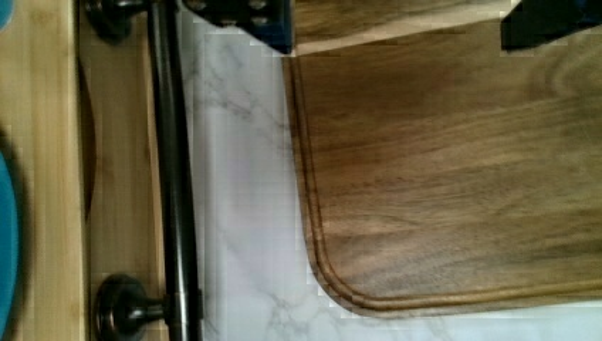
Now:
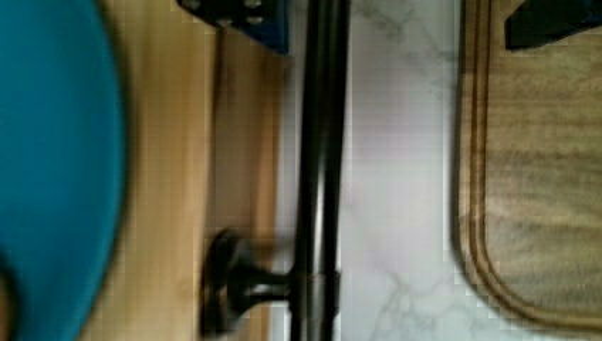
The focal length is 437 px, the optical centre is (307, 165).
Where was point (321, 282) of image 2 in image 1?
[185, 296]
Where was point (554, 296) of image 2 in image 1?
[382, 287]
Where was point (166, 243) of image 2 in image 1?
[61, 281]
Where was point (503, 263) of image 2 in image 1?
[342, 268]
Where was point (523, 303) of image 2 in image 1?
[362, 296]
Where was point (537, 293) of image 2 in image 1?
[370, 286]
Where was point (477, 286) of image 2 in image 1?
[327, 288]
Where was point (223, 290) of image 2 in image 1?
[110, 315]
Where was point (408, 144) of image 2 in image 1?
[267, 194]
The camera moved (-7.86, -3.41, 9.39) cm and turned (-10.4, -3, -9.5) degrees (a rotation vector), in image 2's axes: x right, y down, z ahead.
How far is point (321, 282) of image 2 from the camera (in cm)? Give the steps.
In image 1: (185, 296)
Lens distortion: small
Without the rotation = (185, 296) rotated by (10.4, 3, 9.5) degrees = (200, 194)
Parallax in x = 200 − 321 = -121 px
Pixels from centre = 200 − 307 = -107 px
Depth = (focal length × move right − pixels from centre × move ahead) / parallax = (437 × (-7.86) − (-107) × 9.39) / (-121) = (-3434.82 − (-1004.73)) / (-121) = -2430.09 / (-121) = 20.1 cm
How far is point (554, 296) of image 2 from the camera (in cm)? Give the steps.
In image 1: (382, 287)
Lens distortion: small
Without the rotation = (382, 287) rotated by (10.4, 3, 9.5) degrees = (388, 218)
Parallax in x = 388 − 554 = -166 px
Pixels from centre = 388 − 307 = 81 px
Depth = (focal length × move right − pixels from centre × move ahead) / parallax = (437 × (-7.86) − 81 × 9.39) / (-166) = (-3434.82 − 760.59) / (-166) = -4195.41 / (-166) = 25.3 cm
